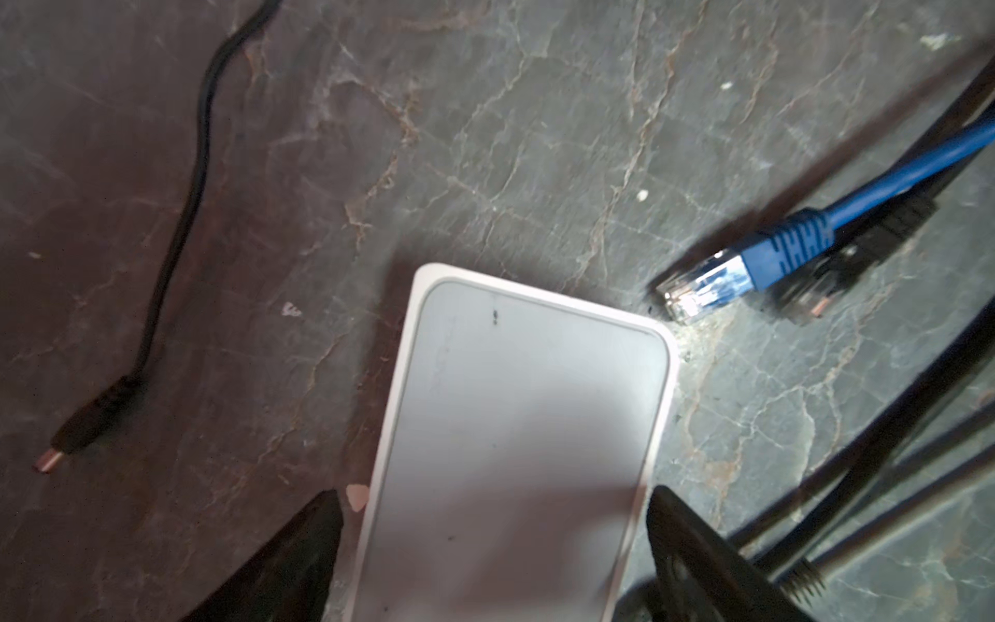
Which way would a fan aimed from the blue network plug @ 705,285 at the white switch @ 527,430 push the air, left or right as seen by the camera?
left
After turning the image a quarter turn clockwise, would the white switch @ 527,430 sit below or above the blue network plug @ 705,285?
above
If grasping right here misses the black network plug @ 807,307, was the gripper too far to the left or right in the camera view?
left
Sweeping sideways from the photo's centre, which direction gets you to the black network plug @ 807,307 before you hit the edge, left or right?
right
